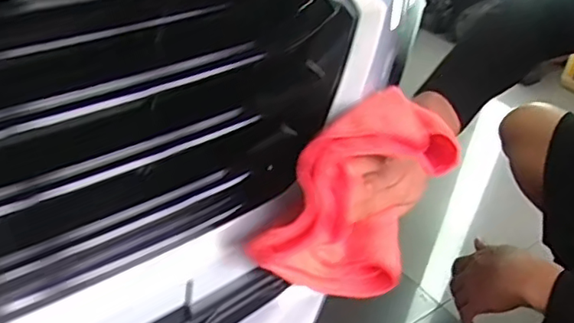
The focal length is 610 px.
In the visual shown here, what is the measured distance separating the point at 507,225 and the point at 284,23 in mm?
802

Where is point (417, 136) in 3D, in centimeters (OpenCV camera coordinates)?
(9.9, -1.9, 46.0)

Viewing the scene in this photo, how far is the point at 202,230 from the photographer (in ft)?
1.530

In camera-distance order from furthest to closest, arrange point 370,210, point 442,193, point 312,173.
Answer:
point 442,193 > point 370,210 > point 312,173

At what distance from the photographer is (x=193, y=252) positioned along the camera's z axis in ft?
1.504

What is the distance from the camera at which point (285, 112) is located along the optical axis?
471mm

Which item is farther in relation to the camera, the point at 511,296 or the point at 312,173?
the point at 511,296

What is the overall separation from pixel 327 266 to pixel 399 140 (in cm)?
13.4

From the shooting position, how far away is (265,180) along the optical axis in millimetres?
477

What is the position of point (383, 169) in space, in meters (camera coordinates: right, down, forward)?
(0.085, 0.007, 0.538)

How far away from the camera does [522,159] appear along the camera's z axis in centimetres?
101.2

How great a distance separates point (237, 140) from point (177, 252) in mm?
96

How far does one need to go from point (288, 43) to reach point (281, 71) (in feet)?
0.072

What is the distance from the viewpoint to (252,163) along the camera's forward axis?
1.531 feet

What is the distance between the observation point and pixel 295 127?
476mm

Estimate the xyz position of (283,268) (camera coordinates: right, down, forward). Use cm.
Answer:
(-0.3, 8.4, 47.8)

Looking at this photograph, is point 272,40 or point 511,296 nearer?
point 272,40

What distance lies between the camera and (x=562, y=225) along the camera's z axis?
95.6cm

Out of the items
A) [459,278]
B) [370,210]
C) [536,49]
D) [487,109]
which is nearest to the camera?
[370,210]

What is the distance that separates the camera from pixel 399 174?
0.564m

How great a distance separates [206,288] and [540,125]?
72.3 centimetres

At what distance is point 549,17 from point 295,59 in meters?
0.367
